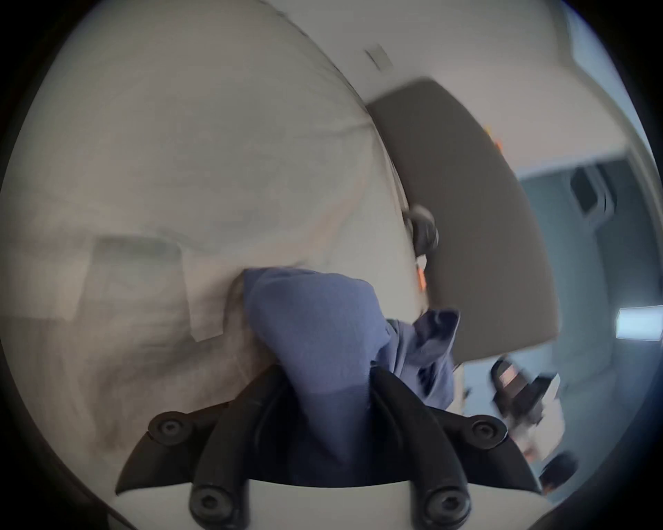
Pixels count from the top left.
- the point at (x=349, y=166) z distance from camera: 27.1 cm
- the point at (x=265, y=398) camera distance: 6.1 cm
- point-to-point distance the point at (x=349, y=166)–the point at (x=211, y=225): 24.1 cm
- camera depth of the point at (x=499, y=286): 49.0 cm
- sensor-to-point at (x=498, y=249) distance: 50.5 cm
- the point at (x=265, y=398)–the point at (x=399, y=227) distance: 43.9 cm
